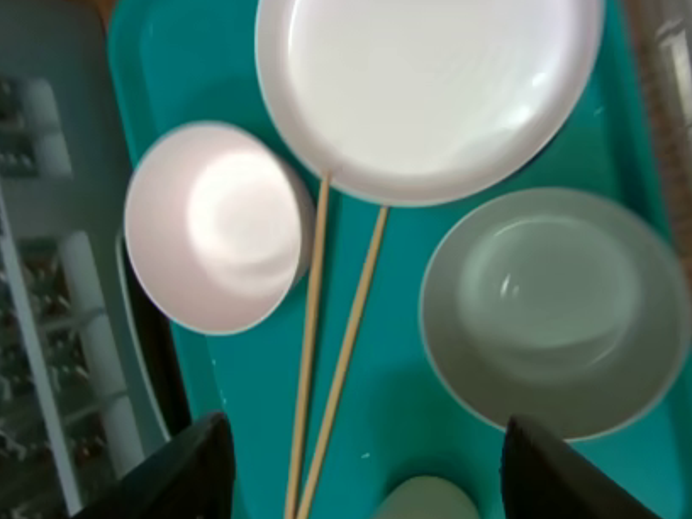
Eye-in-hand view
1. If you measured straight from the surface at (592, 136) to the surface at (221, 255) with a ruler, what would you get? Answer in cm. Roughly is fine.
23
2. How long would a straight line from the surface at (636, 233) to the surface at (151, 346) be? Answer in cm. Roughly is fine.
30
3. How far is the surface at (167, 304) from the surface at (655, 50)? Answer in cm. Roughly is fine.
30
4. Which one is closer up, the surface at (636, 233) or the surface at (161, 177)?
surface at (636, 233)
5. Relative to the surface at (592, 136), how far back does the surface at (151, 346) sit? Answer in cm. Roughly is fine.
9
